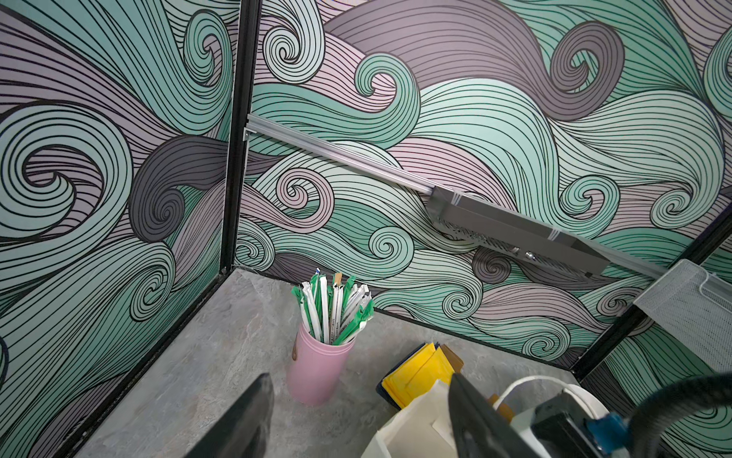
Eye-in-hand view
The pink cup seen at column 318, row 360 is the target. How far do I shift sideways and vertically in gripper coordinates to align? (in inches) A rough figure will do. 3 inches to the left, 11 inches down.
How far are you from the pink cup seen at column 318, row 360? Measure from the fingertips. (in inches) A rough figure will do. 15 inches.
